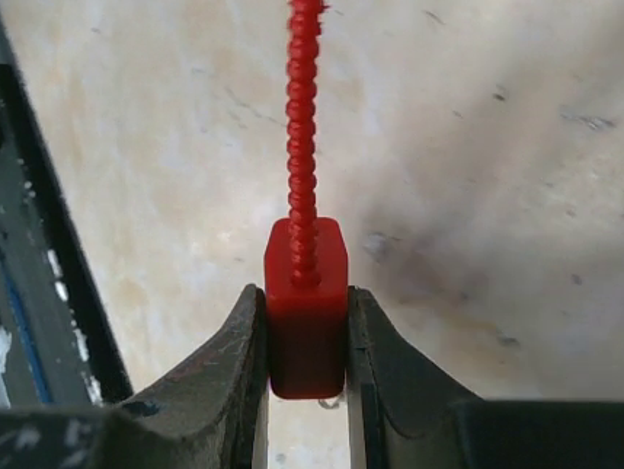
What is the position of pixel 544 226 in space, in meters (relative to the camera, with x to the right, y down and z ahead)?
(0.052, -0.002, 0.125)

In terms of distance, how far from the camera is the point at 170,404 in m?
0.077

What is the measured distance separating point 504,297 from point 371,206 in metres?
0.044

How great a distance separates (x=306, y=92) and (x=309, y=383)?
0.067m

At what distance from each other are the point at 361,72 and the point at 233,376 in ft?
0.316

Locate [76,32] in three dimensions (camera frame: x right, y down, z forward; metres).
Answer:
(-0.108, -0.093, 0.263)

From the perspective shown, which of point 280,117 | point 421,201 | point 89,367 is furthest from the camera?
point 89,367

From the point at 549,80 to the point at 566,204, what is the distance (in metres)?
0.027

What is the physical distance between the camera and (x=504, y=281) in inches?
5.26

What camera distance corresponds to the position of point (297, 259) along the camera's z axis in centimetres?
12.1

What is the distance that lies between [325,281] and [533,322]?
0.050m

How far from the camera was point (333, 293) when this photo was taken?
12.2 cm

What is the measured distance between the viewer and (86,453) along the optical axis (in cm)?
3.3

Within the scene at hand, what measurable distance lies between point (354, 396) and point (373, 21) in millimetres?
98

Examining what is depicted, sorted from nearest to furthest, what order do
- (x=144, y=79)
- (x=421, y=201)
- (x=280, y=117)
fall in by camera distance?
(x=421, y=201)
(x=280, y=117)
(x=144, y=79)

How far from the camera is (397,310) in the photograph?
15.7cm

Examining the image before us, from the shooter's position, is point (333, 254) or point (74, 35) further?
point (74, 35)

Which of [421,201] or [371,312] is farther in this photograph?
[421,201]

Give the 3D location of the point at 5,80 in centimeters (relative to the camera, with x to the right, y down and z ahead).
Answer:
(-18.2, -9.1, 34.0)

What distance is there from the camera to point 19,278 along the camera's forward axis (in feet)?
1.125

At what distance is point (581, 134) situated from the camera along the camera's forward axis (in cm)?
11.7

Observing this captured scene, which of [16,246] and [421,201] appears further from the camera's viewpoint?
[16,246]

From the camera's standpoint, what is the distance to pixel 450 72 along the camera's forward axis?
0.445ft
